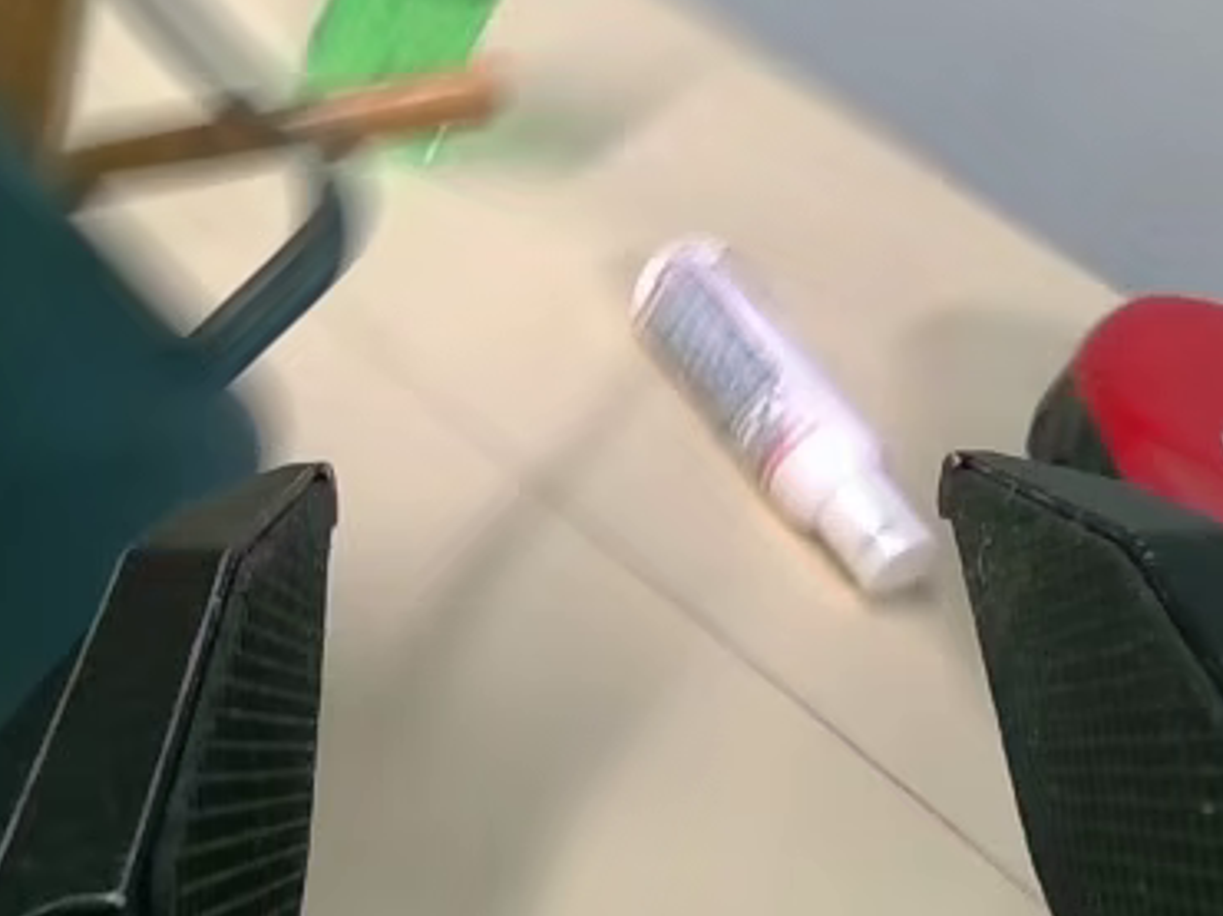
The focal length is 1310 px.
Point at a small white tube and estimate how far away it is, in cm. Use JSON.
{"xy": [808, 451], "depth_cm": 37.7}
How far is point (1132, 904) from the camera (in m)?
0.074
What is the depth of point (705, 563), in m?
0.368
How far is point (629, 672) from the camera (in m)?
0.326
